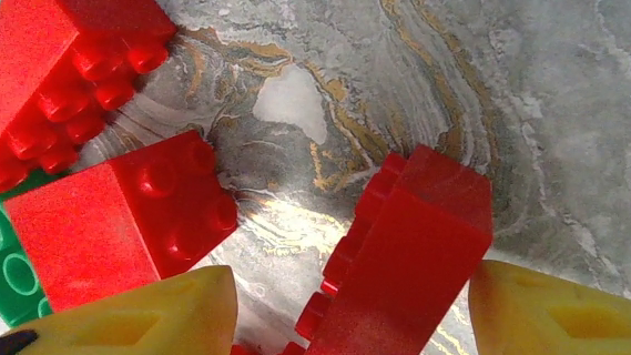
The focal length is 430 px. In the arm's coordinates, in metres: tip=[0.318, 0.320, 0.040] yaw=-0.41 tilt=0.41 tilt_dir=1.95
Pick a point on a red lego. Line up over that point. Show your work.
Red lego: at (74, 31)
Spot straight below the gripper: (353, 284)
Gap right in the picture ≈ -0.056 m
Gap up in the picture ≈ 0.055 m
Picture right, in the arm's axes = (cos(yaw), sin(yaw)) = (cos(-0.41), sin(-0.41)) = (0.917, -0.399)
Picture up, in the arm's axes = (-sin(yaw), cos(yaw)) = (0.399, 0.917)
Move = gap right × picture right + gap up × picture up = -0.056 × (0.917, -0.399) + 0.055 × (0.399, 0.917) = (-0.029, 0.073) m
Goal = tip + move = (0.318, 0.320) + (-0.029, 0.073) = (0.289, 0.393) m
Length of the move = √((-0.029)² + 0.073²) = 0.079 m
Lined up to begin with (within 0.02 m)? 0.079 ≥ 0.02, so no
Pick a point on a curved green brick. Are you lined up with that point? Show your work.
Curved green brick: at (20, 302)
Spot straight below the gripper: (353, 284)
Gap right in the picture ≈ -0.105 m
Gap up in the picture ≈ -0.022 m
Picture right, in the arm's axes = (cos(yaw), sin(yaw)) = (cos(-0.41), sin(-0.41)) = (0.917, -0.399)
Picture up, in the arm's axes = (-sin(yaw), cos(yaw)) = (0.399, 0.917)
Move = gap right × picture right + gap up × picture up = -0.105 × (0.917, -0.399) + (-0.022) × (0.399, 0.917) = (-0.105, 0.022) m
Goal = tip + move = (0.318, 0.320) + (-0.105, 0.022) = (0.213, 0.342) m
Length of the move = √((-0.105)² + 0.022²) = 0.107 m
Lined up (within 0.02 m)? 0.107 ≥ 0.02, so no
